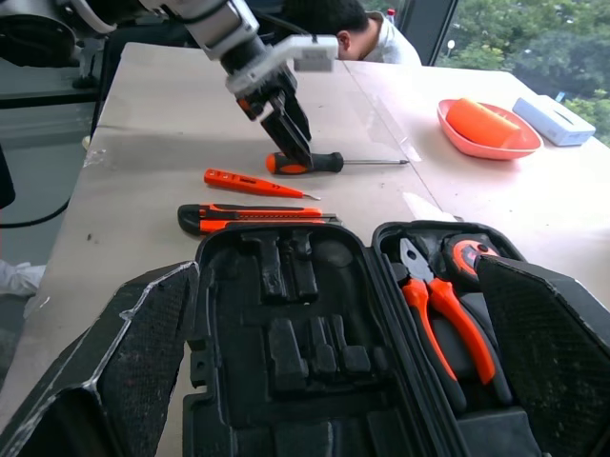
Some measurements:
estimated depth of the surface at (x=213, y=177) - 38.2 centimetres.
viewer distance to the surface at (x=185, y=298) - 9.1 centimetres.
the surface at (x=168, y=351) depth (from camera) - 8.0 centimetres.
